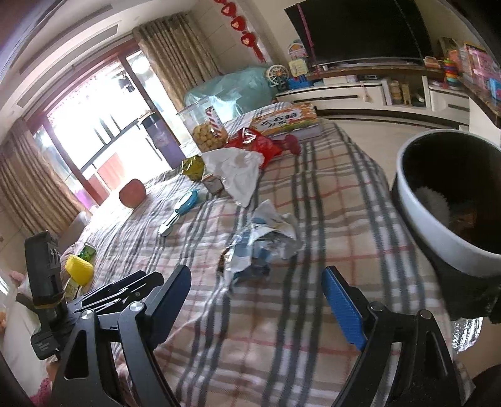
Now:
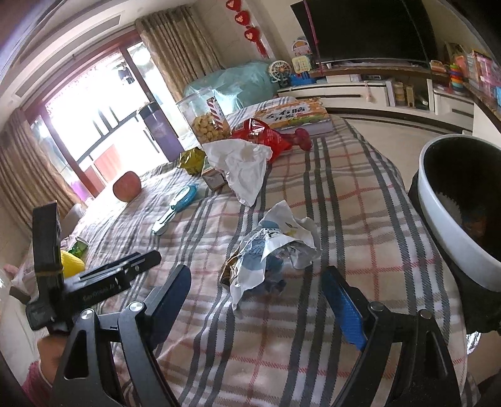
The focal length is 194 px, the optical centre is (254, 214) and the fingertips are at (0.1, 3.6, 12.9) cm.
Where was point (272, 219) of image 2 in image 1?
[261, 216]
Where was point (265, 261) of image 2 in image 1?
[250, 249]
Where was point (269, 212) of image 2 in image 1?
[257, 210]
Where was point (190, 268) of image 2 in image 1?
[191, 265]
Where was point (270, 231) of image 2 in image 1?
[256, 225]
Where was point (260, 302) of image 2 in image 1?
[250, 287]
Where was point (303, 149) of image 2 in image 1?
[293, 154]
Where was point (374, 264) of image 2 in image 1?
[352, 252]
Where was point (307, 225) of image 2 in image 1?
[289, 220]
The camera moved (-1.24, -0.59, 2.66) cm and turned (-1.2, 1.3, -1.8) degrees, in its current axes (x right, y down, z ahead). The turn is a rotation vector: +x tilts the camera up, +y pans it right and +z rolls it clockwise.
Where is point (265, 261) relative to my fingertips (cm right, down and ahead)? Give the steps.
Same point in image 1: (250, 249)
Lens distortion: small
With the camera's turn undone = (250, 249) rotated by (1.2, -1.3, 1.8) degrees = (245, 245)
Shift in x = 245 - 265 = -20 px
Pixels from centre = 245 - 254 = -9 px
Depth = (focal length · move right - pixels from centre · move ahead) / shift = (194 · (-1.24) - (-9) · 2.66) / (-20) = (-240.56 - (-23.94)) / (-20) = -216.62 / (-20) = 10.8 cm
Right of the camera = (x - centre x) · depth / focal length = (265 - 254) · 10.8 / 194 = 0.6 cm
Down from the camera = (y - centre y) · depth / focal length = (261 - 214) · 10.8 / 194 = 2.6 cm
Offset = (right, down, depth) - fingertips = (0.6, 2.6, 10.8) - (0.1, 3.6, 12.9) = (0.5, -1.0, -2.1) cm
Between the fingers? maybe
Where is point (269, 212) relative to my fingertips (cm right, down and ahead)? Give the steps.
Same point in image 1: (257, 210)
Lens distortion: small
With the camera's turn undone = (257, 210) rotated by (1.2, -1.3, 1.8) degrees = (253, 206)
Shift in x = 253 - 269 = -16 px
Pixels from centre = 253 - 254 = -1 px
Depth = (focal length · move right - pixels from centre · move ahead) / shift = (194 · (-1.24) - (-1) · 2.66) / (-16) = (-240.56 - (-2.66)) / (-16) = -237.9 / (-16) = 14.9 cm
Right of the camera = (x - centre x) · depth / focal length = (269 - 254) · 14.9 / 194 = 1.2 cm
Down from the camera = (y - centre y) · depth / focal length = (212 - 214) · 14.9 / 194 = -0.2 cm
Offset = (right, down, depth) - fingertips = (1.2, -0.2, 14.9) - (0.1, 3.6, 12.9) = (1.1, -3.8, 2.0) cm
Between the fingers? no
